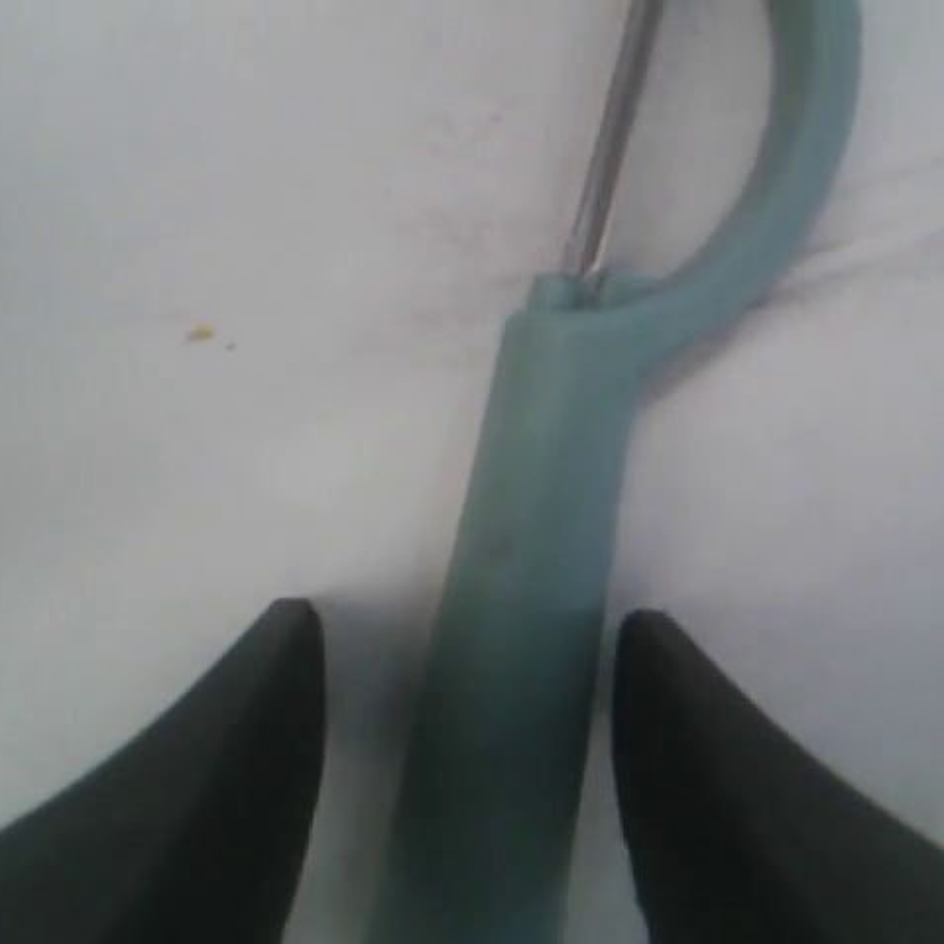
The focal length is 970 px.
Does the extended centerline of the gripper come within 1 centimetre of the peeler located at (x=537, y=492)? nope
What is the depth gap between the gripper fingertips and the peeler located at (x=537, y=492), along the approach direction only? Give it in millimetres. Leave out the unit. 8
